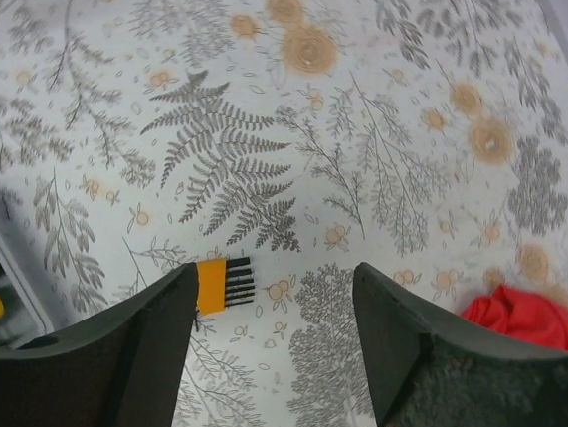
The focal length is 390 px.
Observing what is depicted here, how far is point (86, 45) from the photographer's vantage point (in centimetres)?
29.0

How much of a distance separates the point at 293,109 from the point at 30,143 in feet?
0.636

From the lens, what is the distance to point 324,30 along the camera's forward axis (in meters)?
0.327

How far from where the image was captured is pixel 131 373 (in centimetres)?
8.6

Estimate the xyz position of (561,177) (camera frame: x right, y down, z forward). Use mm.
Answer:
(241, -31, 340)

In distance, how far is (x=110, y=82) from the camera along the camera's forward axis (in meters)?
0.288

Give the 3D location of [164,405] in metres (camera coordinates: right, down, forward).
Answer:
(-0.034, 0.055, 0.110)

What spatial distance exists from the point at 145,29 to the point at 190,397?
274mm

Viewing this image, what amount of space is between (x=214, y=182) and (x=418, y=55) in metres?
0.208

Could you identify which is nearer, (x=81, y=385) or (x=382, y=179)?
(x=81, y=385)

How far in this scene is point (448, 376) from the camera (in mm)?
70

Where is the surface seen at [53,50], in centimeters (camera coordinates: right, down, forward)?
(-17.1, -12.1, 28.5)

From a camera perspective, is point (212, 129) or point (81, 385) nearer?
point (81, 385)

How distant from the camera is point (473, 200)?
32.1 centimetres

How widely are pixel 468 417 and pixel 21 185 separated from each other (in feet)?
0.975

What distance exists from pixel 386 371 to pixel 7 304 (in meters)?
0.247

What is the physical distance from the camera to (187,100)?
296 mm

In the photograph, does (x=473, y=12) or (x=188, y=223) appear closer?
(x=188, y=223)

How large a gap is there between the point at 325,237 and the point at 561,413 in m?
0.248

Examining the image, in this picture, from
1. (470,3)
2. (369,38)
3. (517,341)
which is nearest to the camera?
(517,341)

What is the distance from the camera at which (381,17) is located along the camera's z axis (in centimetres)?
33.9

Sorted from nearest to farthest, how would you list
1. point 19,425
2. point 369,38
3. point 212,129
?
point 19,425 < point 212,129 < point 369,38

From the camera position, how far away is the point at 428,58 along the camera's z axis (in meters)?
0.340
